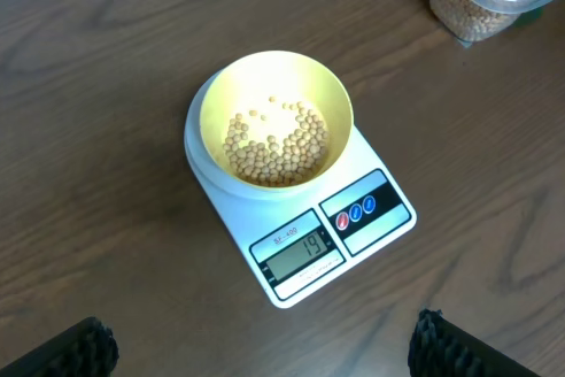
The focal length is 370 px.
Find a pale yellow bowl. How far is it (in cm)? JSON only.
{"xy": [285, 75], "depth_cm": 31.9}
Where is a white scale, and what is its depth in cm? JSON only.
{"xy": [304, 233], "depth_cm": 32.6}
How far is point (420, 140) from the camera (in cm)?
37.1
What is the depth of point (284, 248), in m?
0.323
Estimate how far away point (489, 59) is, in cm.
39.7
